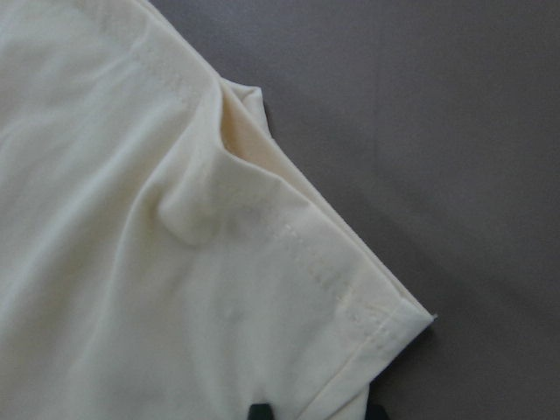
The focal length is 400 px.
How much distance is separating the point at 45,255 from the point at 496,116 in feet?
0.597

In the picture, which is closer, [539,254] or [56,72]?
[539,254]

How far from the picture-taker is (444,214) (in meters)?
0.150

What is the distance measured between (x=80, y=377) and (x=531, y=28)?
215mm

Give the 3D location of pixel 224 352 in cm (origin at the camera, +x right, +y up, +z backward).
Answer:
(-2.1, -5.3, -14.8)

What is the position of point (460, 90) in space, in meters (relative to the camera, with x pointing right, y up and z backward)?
(0.068, 0.045, -0.154)

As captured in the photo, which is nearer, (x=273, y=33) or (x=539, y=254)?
(x=539, y=254)

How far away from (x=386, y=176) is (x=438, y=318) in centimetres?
5.5

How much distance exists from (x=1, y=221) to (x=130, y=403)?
9.1 centimetres

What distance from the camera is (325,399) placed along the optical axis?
14.1 centimetres

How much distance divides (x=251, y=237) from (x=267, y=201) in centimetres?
1.5

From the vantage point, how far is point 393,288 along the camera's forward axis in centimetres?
14.2

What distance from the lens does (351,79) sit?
6.28 inches

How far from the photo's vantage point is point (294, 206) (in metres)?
0.149

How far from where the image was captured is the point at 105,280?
0.515ft

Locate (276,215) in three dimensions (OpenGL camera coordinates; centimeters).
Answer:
(-0.2, -0.3, -15.1)

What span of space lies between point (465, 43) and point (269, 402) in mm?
152

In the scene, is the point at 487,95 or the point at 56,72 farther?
the point at 56,72

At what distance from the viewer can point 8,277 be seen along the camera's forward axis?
0.529ft

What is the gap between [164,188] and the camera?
0.155 m

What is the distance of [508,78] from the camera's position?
0.152 m
